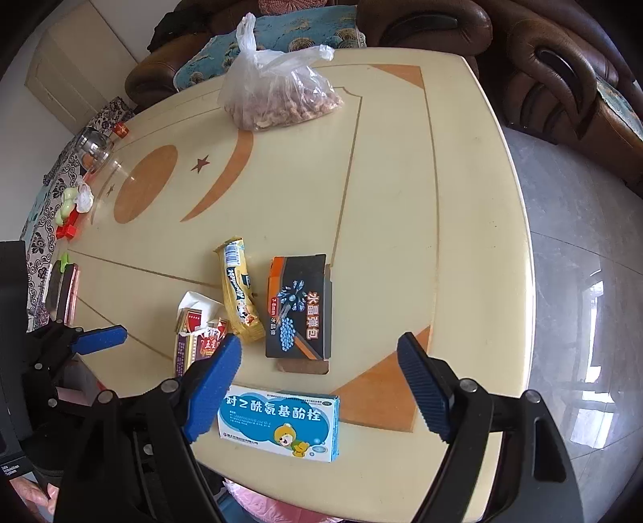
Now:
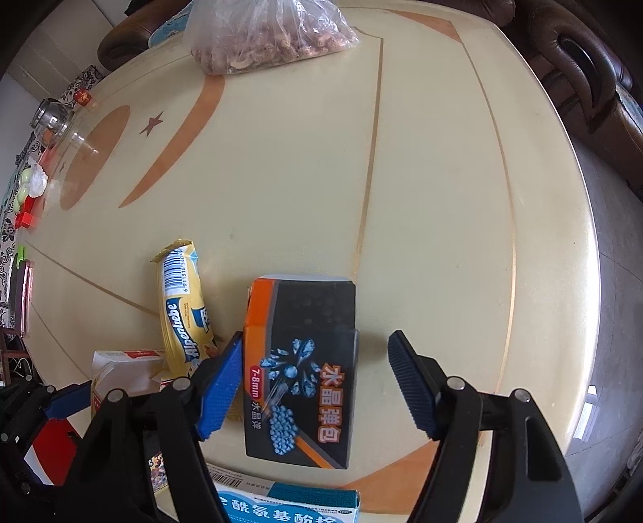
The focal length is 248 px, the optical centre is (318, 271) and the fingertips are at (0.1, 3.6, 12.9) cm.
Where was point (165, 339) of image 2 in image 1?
[225, 292]
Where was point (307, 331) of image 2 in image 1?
[300, 277]
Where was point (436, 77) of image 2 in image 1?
[395, 125]
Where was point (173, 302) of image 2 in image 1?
[231, 268]
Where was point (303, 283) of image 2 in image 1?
[299, 257]
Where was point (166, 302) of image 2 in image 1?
[227, 269]
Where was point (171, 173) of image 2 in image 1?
[221, 200]
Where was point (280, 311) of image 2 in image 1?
[287, 269]
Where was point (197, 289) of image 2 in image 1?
[244, 264]
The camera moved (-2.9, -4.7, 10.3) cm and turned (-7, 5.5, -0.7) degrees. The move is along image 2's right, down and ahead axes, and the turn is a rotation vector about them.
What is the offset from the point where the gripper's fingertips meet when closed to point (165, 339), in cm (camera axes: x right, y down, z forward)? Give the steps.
Match in image 1: (225, 292)
Lens distortion: too large to triangulate
Estimated depth ≈ 11.3 cm
Right of the camera ≈ -8.4 cm
Down from the camera ≈ 3.7 cm
Offset = (right, down, depth) - fingertips = (-8.4, 3.7, 11.3) - (0.1, 3.6, 12.9) = (-8.5, 0.1, -1.6) cm
Between the fingers? no
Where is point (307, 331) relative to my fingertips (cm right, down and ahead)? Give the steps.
Match in image 1: (300, 277)
Lens distortion: small
Without the rotation = (300, 277) rotated by (7, -5.5, 0.7) degrees = (276, 246)
Parallax in y = 246 - 331 = -85 px
Pixels from centre = 246 - 271 = -25 px
Depth = (focal length * move down - pixels from centre * move ahead) / parallax = (248 * (-4.7) - (-25) * 10.3) / (-85) = (-1165.6 - (-257.5)) / (-85) = -908.1 / (-85) = 10.7 cm
Right of the camera = (x - centre x) * depth / focal length = (307 - 318) * 10.7 / 248 = -0.5 cm
Down from the camera = (y - centre y) * depth / focal length = (331 - 271) * 10.7 / 248 = 2.6 cm
Offset = (right, down, depth) - fingertips = (-0.5, 2.6, 10.7) - (0.1, 3.6, 12.9) = (-0.6, -1.0, -2.2) cm
Between the fingers? maybe
